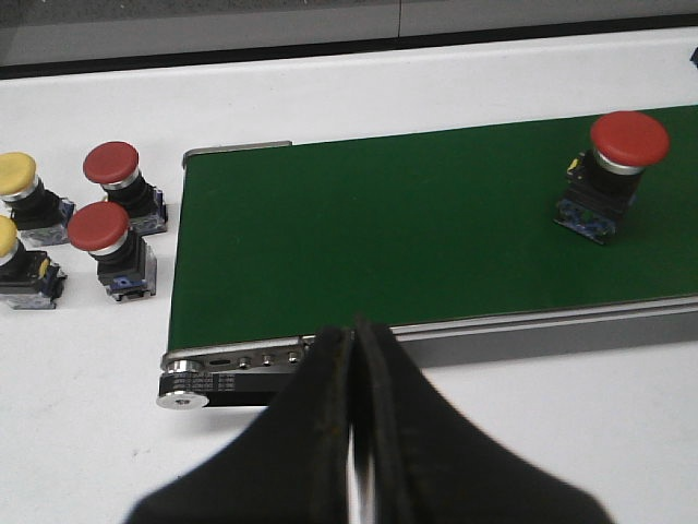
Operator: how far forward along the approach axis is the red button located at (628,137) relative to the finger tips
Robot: 19.6 cm
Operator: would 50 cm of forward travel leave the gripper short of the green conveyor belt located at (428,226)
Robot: no
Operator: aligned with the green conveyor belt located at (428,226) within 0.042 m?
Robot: no
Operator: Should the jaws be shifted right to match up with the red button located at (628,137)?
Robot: yes
